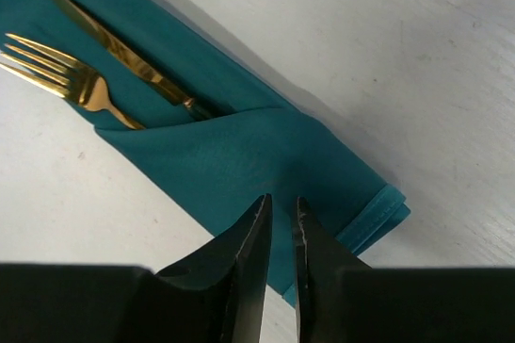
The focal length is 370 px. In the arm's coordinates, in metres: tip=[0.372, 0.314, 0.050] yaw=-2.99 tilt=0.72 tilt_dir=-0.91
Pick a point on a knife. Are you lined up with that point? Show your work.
Knife: pixel (201, 109)
Where the gripper would land if lowered straight down: (301, 190)
Error right in the picture: about -0.055 m
Error up in the picture: about 0.034 m
Picture right, in the arm's axes = (cos(yaw), sin(yaw)) = (cos(-2.99), sin(-2.99)) = (-0.989, -0.151)
Picture up, in the arm's axes = (-sin(yaw), cos(yaw)) = (0.151, -0.989)
Move = error right * picture right + error up * picture up = -0.055 * (-0.989, -0.151) + 0.034 * (0.151, -0.989) = (0.060, -0.025) m
Goal = tip + move = (0.372, 0.314) + (0.060, -0.025) = (0.432, 0.289) m
Distance to move = sqrt(0.060^2 + (-0.025)^2) = 0.065 m
Lined up (within 0.02 m)? 0.065 >= 0.02, so no
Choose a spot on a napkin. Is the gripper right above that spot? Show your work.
Napkin: pixel (216, 164)
Where the gripper would land if lowered straight down: (301, 190)
Error right in the picture: about -0.047 m
Error up in the picture: about 0.006 m
Picture right, in the arm's axes = (cos(yaw), sin(yaw)) = (cos(-2.99), sin(-2.99)) = (-0.989, -0.151)
Picture up, in the arm's axes = (-sin(yaw), cos(yaw)) = (0.151, -0.989)
Move = error right * picture right + error up * picture up = -0.047 * (-0.989, -0.151) + 0.006 * (0.151, -0.989) = (0.047, 0.001) m
Goal = tip + move = (0.372, 0.314) + (0.047, 0.001) = (0.419, 0.315) m
Distance to move = sqrt(0.047^2 + 0.001^2) = 0.047 m
Lined up (within 0.02 m)? 0.047 >= 0.02, so no
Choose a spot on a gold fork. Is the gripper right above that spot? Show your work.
Gold fork: pixel (73, 81)
Where the gripper would land if lowered straight down: (301, 190)
Error right in the picture: about -0.136 m
Error up in the picture: about 0.045 m
Picture right, in the arm's axes = (cos(yaw), sin(yaw)) = (cos(-2.99), sin(-2.99)) = (-0.989, -0.151)
Picture up, in the arm's axes = (-sin(yaw), cos(yaw)) = (0.151, -0.989)
Move = error right * picture right + error up * picture up = -0.136 * (-0.989, -0.151) + 0.045 * (0.151, -0.989) = (0.141, -0.024) m
Goal = tip + move = (0.372, 0.314) + (0.141, -0.024) = (0.513, 0.290) m
Distance to move = sqrt(0.141^2 + (-0.024)^2) = 0.143 m
Lined up (within 0.02 m)? 0.143 >= 0.02, so no
